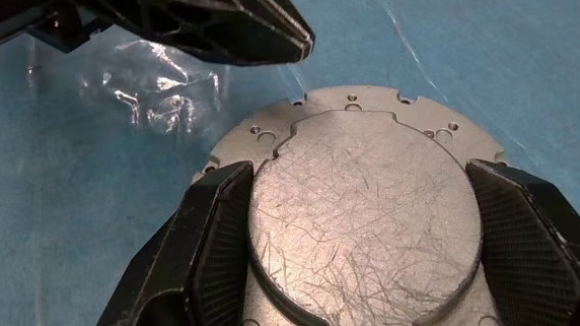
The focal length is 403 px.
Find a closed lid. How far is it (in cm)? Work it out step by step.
Position in the image: (363, 215)
Edges: (279, 155), (446, 298)
Apparent span = sqrt((446 - 279)^2 + (298 - 155)^2) = 220 px
Actual span ≈ 5.0 cm
Depth = focal length * actual span / apparent span = 403 * 5.0 / 220 = 9.2 cm
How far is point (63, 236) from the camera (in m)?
0.131
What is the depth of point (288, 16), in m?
0.096
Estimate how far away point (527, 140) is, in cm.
15.3
